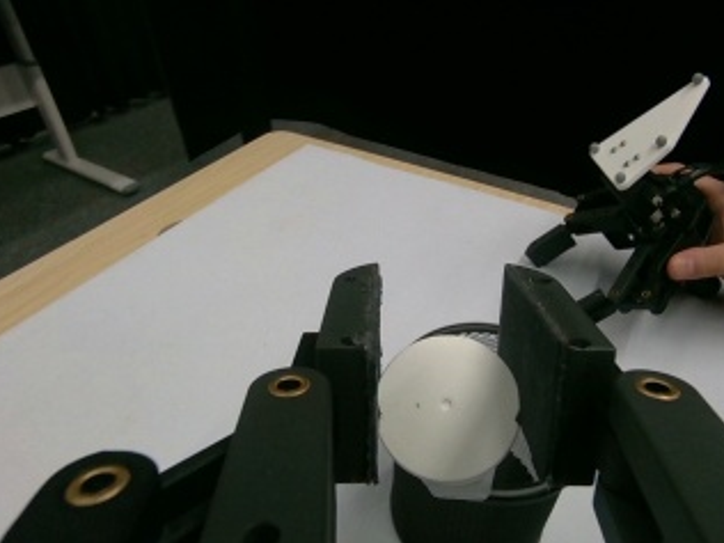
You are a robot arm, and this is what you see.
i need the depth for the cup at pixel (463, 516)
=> About 21cm
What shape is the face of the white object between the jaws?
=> Round, like a disc
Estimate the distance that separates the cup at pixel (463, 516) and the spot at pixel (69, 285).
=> About 40cm
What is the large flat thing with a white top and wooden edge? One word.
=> Table
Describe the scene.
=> A black two-jaw gripper is positioned around a round white object above a dark, open container on a white-topped table with a wooden edge. At the right, a hand holds another black gripper with a white plate mounted on it. The background is mostly dark, with a pale metal stand leg on the floor at the left.
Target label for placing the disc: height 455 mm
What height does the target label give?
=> The label gives a height of 455 mm.
